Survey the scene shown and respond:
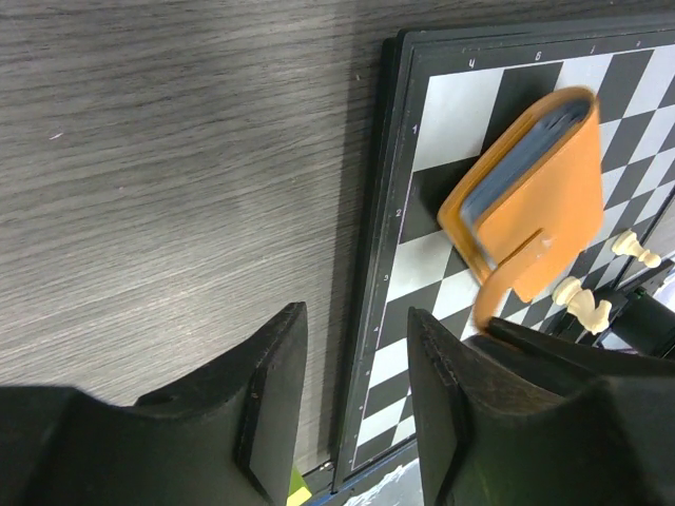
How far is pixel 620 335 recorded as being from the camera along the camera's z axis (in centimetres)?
52.6

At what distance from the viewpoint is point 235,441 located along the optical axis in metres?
0.066

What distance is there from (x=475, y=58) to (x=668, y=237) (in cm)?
49.6

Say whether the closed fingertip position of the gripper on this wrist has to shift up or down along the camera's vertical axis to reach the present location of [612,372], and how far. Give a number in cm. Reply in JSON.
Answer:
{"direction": "down", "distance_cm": 2.4}

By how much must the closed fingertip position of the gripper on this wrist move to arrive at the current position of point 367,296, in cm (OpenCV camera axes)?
(0.9, 0.1, 5.8)

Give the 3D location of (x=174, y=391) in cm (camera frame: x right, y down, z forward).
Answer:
(-2.7, 2.3, 7.7)

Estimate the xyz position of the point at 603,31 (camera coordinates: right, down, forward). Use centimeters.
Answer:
(11.0, -9.2, 18.1)

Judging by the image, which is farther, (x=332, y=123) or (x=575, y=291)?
(x=575, y=291)

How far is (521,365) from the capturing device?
0.179m

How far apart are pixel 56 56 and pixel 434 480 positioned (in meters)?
0.128

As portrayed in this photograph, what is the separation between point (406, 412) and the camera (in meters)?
0.321

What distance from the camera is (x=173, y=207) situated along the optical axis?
15.1 centimetres

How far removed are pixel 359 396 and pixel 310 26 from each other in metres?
0.198

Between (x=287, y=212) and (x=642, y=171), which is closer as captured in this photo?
(x=287, y=212)

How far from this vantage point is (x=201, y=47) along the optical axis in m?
0.127

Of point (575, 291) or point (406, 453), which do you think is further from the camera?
point (406, 453)

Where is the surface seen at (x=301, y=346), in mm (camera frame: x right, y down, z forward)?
(-10, 27, 131)

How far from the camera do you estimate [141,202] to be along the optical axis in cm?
14.5

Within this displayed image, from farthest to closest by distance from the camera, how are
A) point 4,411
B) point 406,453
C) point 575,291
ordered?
1. point 406,453
2. point 575,291
3. point 4,411

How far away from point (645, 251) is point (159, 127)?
352 millimetres

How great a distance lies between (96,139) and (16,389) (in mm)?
108

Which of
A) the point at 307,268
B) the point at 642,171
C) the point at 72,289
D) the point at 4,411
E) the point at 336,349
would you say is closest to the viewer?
the point at 4,411

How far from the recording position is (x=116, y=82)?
0.397ft

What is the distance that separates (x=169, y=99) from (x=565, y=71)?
6.08 inches

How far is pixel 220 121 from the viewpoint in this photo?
142mm

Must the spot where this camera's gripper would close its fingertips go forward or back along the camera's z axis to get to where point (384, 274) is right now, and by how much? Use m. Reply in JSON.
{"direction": "forward", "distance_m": 0.052}

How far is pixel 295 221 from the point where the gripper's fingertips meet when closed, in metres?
0.051
